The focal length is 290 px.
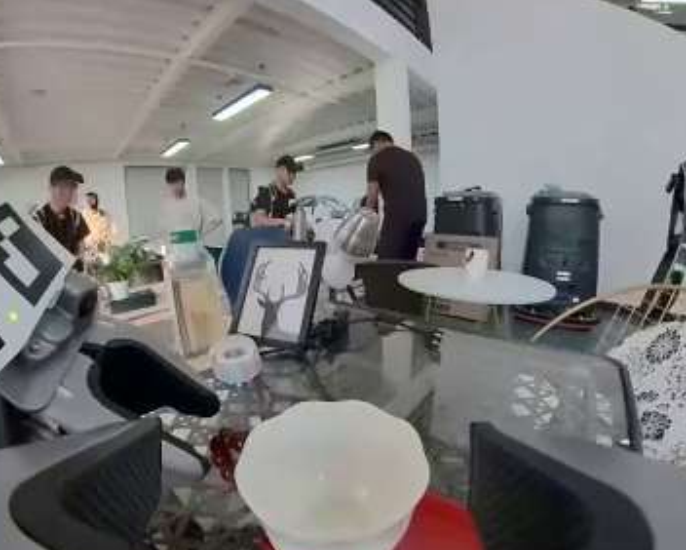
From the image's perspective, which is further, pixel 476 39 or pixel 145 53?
pixel 476 39

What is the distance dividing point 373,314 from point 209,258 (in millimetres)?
371

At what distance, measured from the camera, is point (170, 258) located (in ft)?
1.247

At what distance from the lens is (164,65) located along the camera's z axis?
2.375 m

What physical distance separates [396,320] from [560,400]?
0.338m

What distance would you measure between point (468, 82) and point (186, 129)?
412.4 cm

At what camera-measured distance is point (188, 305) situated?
0.380 metres

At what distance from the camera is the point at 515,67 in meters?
2.328

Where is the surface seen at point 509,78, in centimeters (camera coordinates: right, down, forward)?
(163.3, -187.5, 239.4)

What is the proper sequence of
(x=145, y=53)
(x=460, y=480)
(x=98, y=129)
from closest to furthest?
(x=460, y=480) → (x=145, y=53) → (x=98, y=129)

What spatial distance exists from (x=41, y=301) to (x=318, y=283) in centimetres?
41.0

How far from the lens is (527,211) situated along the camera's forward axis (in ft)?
7.299

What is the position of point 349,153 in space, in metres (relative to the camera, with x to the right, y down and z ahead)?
(0.151, -2.279, 5.320)

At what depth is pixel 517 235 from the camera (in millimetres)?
2605

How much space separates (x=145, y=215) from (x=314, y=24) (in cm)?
492.0

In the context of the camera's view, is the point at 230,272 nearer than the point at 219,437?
No

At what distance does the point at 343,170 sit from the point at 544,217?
163.53 inches

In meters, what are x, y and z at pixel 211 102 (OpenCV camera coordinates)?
(-1.703, -2.325, 3.385)

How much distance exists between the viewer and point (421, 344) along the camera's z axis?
507mm

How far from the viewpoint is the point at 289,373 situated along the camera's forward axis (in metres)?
0.423

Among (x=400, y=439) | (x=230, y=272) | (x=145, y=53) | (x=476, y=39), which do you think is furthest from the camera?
(x=476, y=39)

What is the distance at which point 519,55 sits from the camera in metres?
2.277

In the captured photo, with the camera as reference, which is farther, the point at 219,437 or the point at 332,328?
the point at 332,328
